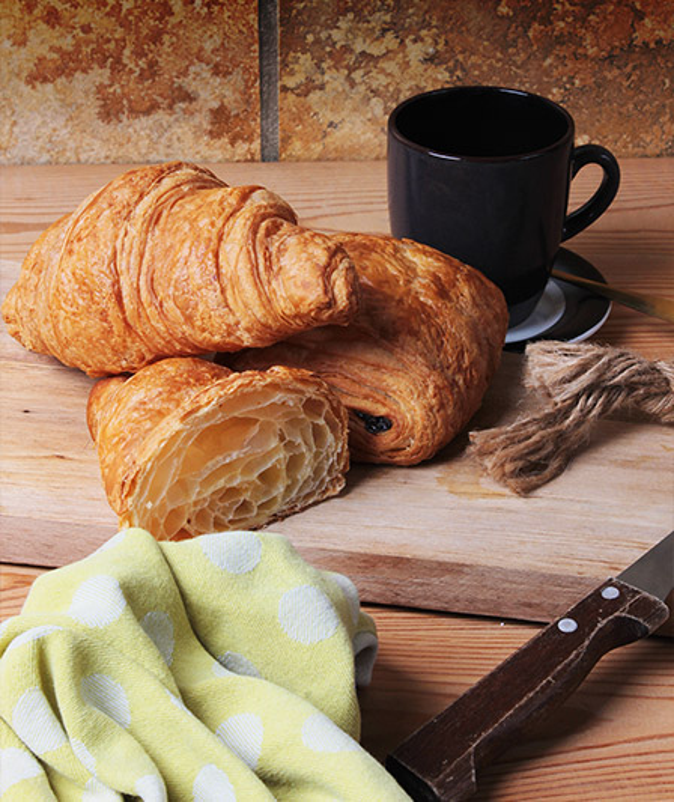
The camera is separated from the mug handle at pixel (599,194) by 78.6 centimetres.
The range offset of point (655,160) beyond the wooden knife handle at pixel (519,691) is 38.7 centimetres.
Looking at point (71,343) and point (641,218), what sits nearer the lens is point (71,343).
